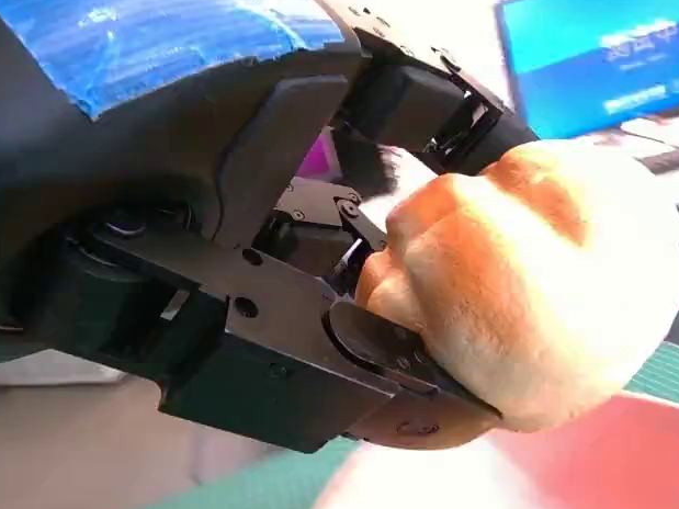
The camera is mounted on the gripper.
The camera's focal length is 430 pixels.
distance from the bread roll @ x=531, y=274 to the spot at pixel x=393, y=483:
17 cm
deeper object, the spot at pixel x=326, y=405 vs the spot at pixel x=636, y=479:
the spot at pixel x=636, y=479
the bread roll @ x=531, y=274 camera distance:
8 cm
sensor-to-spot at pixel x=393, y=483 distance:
22 cm
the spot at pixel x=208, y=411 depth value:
7 cm
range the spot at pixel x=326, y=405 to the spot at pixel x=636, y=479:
23 cm
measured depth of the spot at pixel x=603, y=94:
92 cm
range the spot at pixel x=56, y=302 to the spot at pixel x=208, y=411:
3 cm
